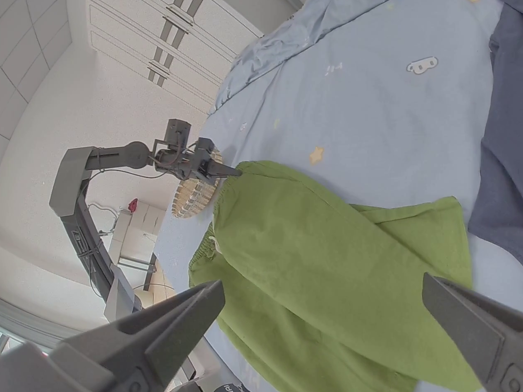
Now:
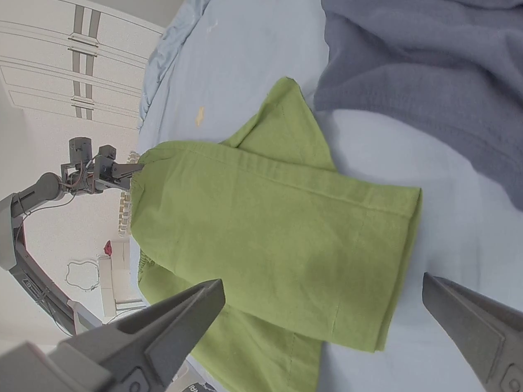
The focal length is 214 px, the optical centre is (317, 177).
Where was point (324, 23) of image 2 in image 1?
[479, 153]
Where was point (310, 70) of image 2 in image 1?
[463, 191]
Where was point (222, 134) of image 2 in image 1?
[353, 193]
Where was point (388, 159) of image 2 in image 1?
[503, 280]
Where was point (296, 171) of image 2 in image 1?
[443, 268]
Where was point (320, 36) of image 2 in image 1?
[475, 164]
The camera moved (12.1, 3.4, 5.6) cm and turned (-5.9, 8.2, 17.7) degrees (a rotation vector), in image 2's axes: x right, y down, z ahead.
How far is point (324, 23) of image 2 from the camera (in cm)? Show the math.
Match in image 1: (479, 153)
Lens distortion: too large to triangulate
Estimated depth ~ 15.6 cm
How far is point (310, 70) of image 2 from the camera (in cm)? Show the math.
Match in image 1: (463, 191)
Lens distortion: too large to triangulate
Estimated depth ~ 15.7 cm
